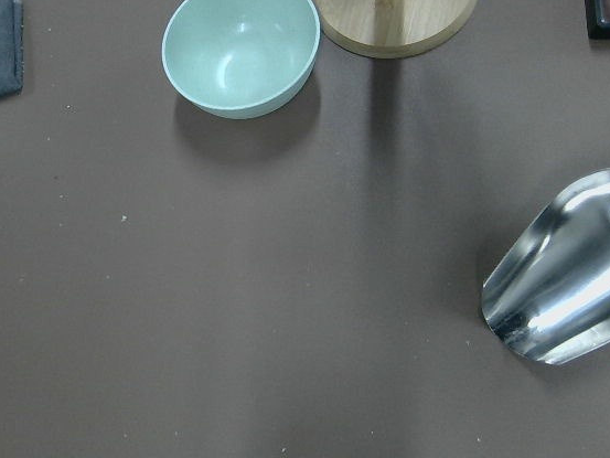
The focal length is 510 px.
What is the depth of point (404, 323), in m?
0.38
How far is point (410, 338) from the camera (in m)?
0.37
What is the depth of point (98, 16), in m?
0.54
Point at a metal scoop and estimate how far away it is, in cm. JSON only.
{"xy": [547, 304], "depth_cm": 34.3}
